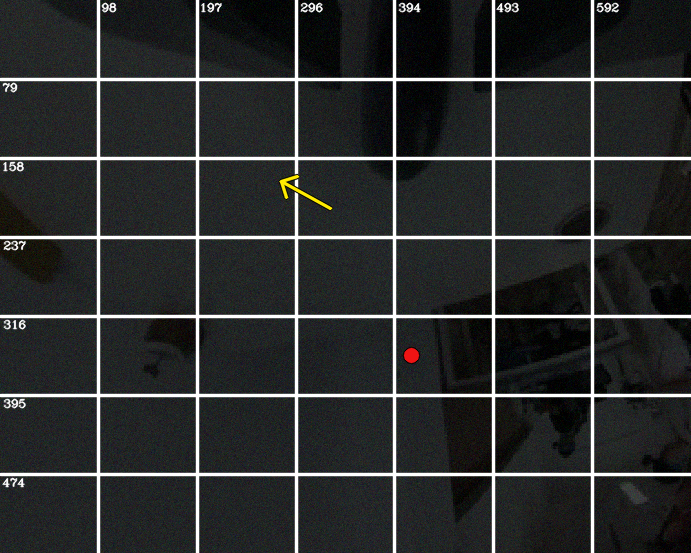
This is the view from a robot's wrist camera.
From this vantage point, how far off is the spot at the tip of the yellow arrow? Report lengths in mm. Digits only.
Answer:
203
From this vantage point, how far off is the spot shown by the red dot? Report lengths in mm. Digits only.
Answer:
1079
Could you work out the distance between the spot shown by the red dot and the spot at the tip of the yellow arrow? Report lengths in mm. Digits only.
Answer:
1012
